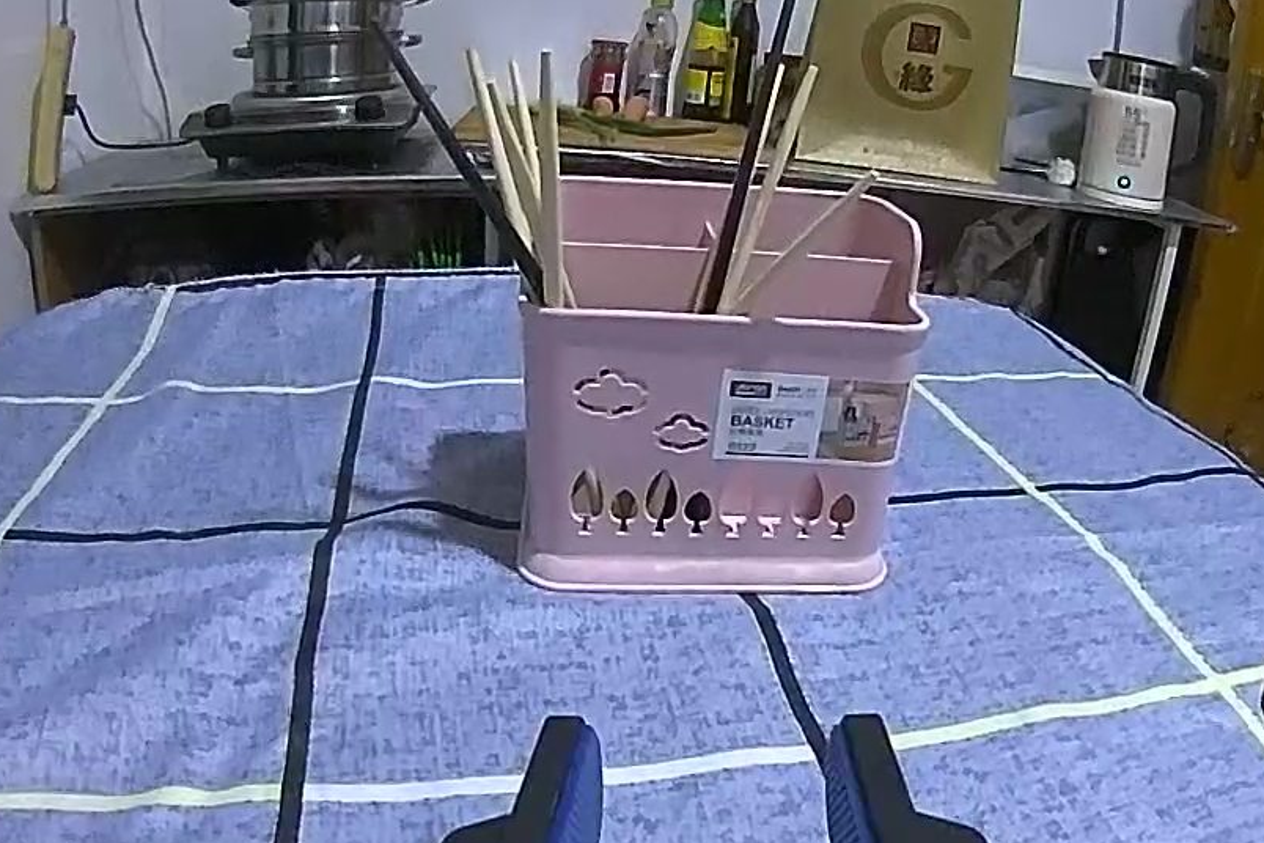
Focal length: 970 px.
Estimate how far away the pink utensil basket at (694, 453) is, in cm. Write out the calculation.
Real size: about 13.9 cm
Opposite edges: (524, 383), (911, 388)
Size in the image = sqrt((911 - 524)^2 + (388 - 383)^2) = 387 px
Distance from the camera = focal length * real size / size in the image = 970 * 13.9 / 387 = 34.8 cm
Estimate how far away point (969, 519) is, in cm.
43.7
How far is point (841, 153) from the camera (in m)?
1.294
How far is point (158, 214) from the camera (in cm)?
124.2
